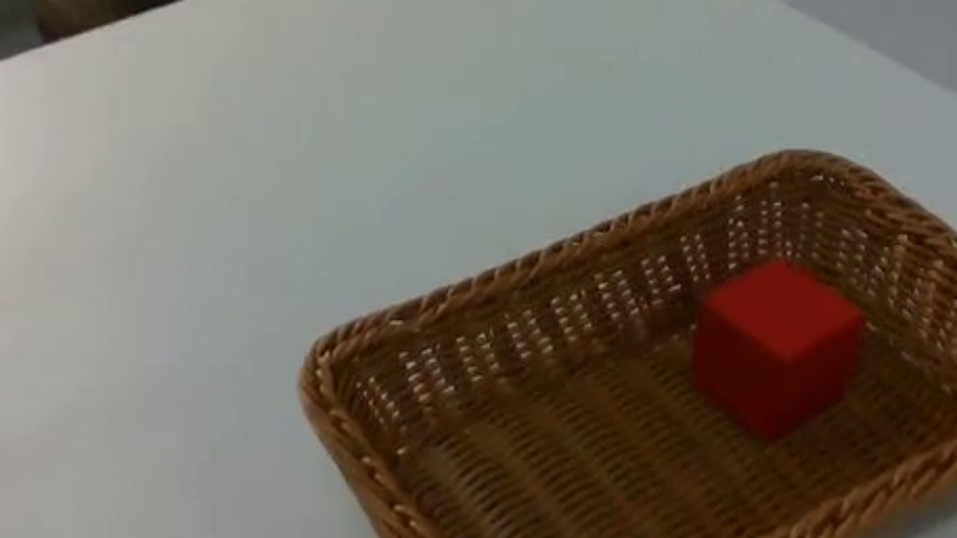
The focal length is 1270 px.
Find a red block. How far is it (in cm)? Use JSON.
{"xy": [777, 333], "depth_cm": 51.3}
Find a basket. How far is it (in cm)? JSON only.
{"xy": [516, 423], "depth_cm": 54.7}
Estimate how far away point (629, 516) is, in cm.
51.2
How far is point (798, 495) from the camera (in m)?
0.523
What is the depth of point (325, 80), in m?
0.764
